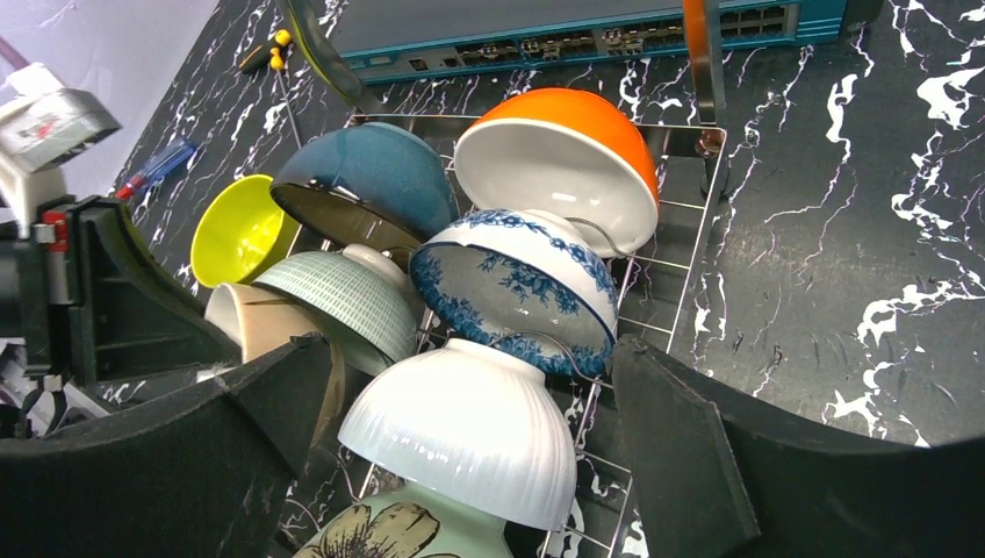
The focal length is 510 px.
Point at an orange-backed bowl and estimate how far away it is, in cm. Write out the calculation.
Location: (552, 156)
Edges: (468, 130), (658, 187)
Size in the image = sqrt((658 - 468)^2 + (187 - 130)^2) = 198 px
True size ≈ 10.3 cm
Depth = focal length * true size / size in the image = 510 * 10.3 / 198 = 26.5 cm
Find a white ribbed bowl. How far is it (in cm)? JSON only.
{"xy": [457, 423], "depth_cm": 20.8}
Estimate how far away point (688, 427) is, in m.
0.09
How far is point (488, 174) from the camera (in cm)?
29.4
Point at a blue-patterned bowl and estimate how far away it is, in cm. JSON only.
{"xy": [511, 258], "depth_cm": 22.4}
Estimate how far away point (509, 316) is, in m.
0.32
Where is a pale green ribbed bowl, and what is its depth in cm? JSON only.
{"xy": [320, 278], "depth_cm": 27.9}
